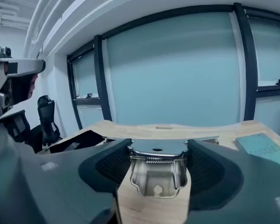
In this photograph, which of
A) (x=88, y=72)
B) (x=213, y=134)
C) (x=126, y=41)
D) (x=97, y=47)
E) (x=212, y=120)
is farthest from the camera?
(x=88, y=72)

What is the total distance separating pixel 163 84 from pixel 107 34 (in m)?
0.94

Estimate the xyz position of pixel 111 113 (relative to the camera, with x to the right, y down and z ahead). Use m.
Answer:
(-0.387, 0.022, 1.323)

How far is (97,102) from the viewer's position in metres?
1.34

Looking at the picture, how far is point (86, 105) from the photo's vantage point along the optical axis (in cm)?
154.6

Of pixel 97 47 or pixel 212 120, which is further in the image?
pixel 97 47

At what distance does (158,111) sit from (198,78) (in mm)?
529

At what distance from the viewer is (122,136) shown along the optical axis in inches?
24.73

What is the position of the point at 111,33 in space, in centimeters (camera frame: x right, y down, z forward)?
(-39.0, -90.2, 89.2)

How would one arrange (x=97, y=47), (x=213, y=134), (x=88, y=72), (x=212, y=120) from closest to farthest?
(x=213, y=134)
(x=212, y=120)
(x=97, y=47)
(x=88, y=72)

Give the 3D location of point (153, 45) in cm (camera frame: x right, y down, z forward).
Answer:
(11.2, -65.6, 77.9)

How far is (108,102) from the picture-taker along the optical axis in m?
1.27

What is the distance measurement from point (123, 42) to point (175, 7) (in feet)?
2.19

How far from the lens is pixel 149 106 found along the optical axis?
1025 mm

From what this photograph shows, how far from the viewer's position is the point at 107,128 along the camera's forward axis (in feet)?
2.52

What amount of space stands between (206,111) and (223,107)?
172 mm

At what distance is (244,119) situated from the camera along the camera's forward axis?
56.0 cm

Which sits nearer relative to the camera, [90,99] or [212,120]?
[212,120]

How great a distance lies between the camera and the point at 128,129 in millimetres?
706

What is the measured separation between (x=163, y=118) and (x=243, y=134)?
73.3cm

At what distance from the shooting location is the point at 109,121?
0.91m

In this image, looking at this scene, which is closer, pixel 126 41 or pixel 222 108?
pixel 222 108

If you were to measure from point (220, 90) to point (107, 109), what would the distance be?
1.33 metres
